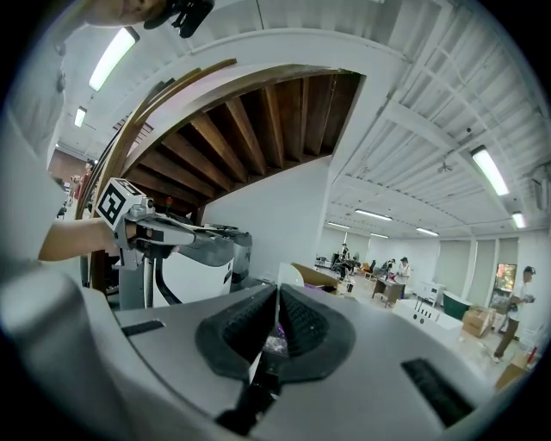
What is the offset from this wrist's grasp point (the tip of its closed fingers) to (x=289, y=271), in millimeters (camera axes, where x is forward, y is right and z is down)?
(23, 19, 0)

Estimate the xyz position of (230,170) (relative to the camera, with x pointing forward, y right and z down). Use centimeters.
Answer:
(142.6, -56.6, -59.3)

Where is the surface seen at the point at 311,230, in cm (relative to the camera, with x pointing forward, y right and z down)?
(177.8, 45.7, 13.9)

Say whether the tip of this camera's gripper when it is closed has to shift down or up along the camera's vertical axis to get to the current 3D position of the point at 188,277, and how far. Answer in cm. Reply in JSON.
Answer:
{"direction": "down", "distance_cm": 20.9}

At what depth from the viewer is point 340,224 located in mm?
4517

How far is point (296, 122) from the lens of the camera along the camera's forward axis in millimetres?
1058

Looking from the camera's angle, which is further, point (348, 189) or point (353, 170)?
point (348, 189)

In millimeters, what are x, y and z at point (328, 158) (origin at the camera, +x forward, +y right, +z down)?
(1810, 764, -941)

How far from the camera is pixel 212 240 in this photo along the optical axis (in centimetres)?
65.9

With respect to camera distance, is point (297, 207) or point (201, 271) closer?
point (201, 271)

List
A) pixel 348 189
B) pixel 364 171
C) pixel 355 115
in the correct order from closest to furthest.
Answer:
pixel 355 115 < pixel 364 171 < pixel 348 189

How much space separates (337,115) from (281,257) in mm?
1856

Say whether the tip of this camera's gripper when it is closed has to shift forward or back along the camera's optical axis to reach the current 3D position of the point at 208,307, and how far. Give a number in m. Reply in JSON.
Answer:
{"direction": "back", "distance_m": 0.048}

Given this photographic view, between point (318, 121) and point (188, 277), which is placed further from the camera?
point (318, 121)

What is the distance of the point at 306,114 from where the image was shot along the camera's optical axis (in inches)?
40.97

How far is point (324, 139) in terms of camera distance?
155.6 cm

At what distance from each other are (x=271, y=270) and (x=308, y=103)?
1979 millimetres

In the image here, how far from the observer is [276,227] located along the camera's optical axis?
1.771 metres

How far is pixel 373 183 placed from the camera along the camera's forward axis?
2270 millimetres

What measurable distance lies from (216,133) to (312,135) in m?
1.049

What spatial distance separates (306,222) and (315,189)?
50.1 centimetres

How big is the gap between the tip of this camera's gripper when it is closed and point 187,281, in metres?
0.608

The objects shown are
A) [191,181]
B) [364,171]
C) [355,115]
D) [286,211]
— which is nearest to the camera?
[355,115]

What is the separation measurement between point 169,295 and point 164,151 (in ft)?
3.652

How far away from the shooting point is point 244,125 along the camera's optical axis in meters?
0.929

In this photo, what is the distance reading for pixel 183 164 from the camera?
1.082m

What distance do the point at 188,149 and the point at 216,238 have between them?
88.4 cm
